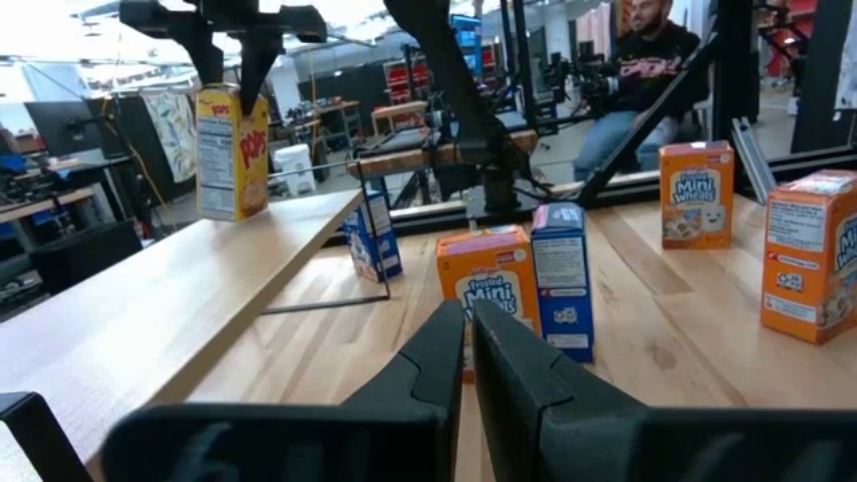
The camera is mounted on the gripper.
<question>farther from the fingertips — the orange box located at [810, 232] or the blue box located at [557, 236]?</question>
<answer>the orange box</answer>
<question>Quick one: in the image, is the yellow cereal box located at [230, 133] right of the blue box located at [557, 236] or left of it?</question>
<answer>left</answer>
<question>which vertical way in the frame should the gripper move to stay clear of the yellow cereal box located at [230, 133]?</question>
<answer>down</answer>
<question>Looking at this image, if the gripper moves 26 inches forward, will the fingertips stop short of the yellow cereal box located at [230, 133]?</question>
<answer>nope</answer>
